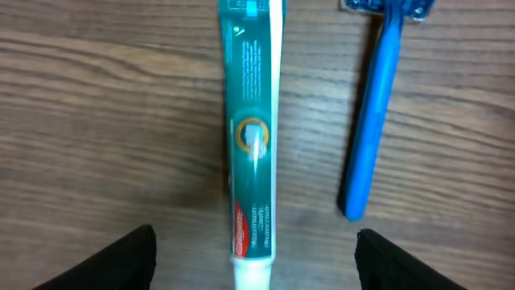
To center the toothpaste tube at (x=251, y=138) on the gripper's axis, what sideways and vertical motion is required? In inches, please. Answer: left 0.1 in, up 0.9 in
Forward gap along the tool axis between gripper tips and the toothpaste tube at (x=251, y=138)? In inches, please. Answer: about 1.4 in
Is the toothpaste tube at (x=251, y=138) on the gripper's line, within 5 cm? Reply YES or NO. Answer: YES
